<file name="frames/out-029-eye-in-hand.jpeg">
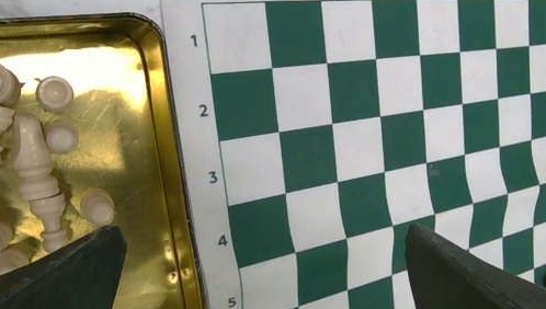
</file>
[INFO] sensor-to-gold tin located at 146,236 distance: 251mm.
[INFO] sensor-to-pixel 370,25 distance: 304mm.
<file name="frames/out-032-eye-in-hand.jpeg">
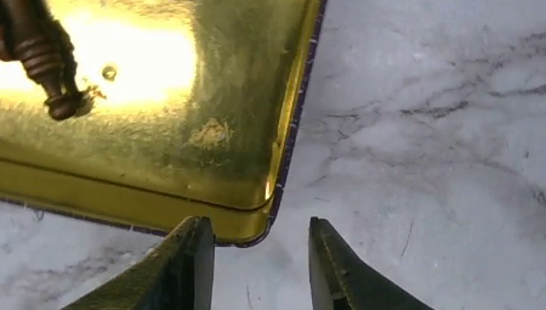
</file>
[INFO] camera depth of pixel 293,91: 228mm.
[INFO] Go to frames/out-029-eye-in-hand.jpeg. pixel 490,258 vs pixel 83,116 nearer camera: Pixel 83,116.
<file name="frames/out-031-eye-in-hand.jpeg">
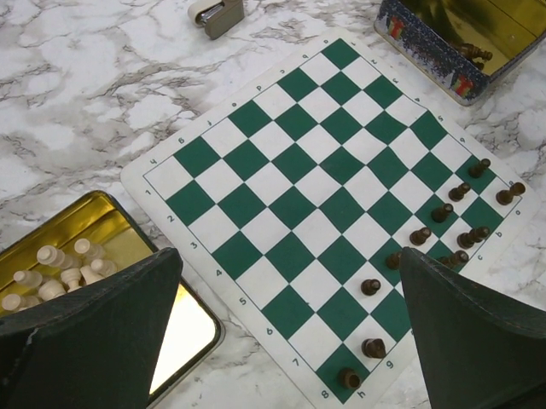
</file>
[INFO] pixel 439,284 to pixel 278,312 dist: 261mm.
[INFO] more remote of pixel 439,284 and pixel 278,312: Pixel 278,312.
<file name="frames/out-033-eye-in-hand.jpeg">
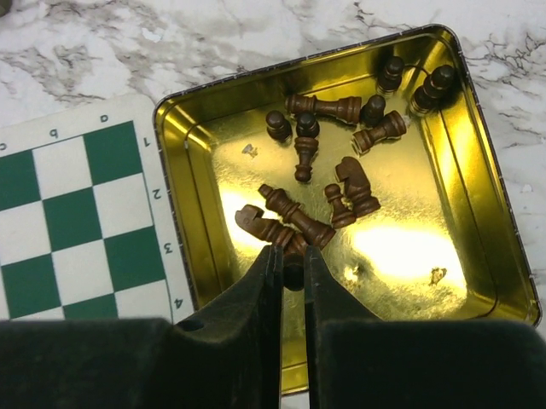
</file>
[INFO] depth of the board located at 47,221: 267mm.
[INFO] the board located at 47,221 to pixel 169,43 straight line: 149mm.
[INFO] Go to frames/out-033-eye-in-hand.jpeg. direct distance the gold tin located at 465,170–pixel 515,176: 44mm.
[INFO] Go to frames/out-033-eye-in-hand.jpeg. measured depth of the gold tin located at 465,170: 215mm.
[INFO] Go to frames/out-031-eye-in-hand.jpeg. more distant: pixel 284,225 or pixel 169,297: Pixel 284,225.
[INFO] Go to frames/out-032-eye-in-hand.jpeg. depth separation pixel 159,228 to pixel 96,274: 44mm.
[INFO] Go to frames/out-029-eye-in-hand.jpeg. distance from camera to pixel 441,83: 332mm.
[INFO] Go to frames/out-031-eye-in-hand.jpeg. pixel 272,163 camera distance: 404mm.
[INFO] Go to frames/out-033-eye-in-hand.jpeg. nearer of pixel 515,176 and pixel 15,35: Pixel 515,176.
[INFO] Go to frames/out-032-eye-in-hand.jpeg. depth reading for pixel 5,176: 231mm.
